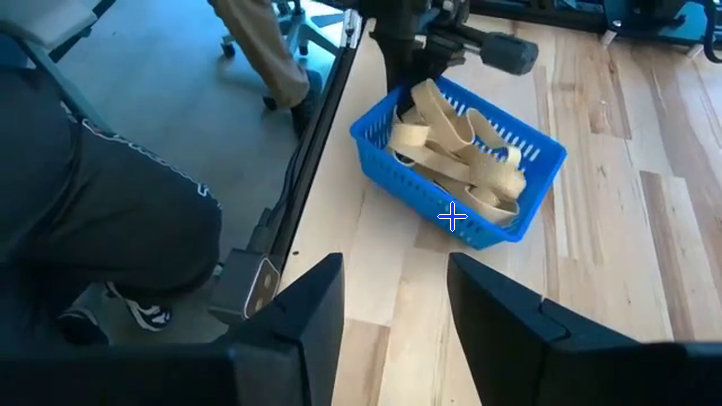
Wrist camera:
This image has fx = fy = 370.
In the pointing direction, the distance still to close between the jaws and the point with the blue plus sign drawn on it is 18cm.
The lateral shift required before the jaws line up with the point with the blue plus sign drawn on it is 6cm right.
